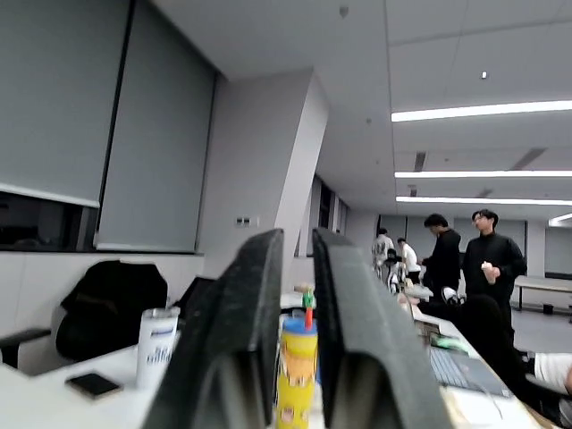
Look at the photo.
estimated depth of the surface at [273, 264] ... 0.07 meters
the surface at [538, 355] depth from viewpoint ... 1.29 meters
the surface at [30, 189] depth ... 1.54 meters
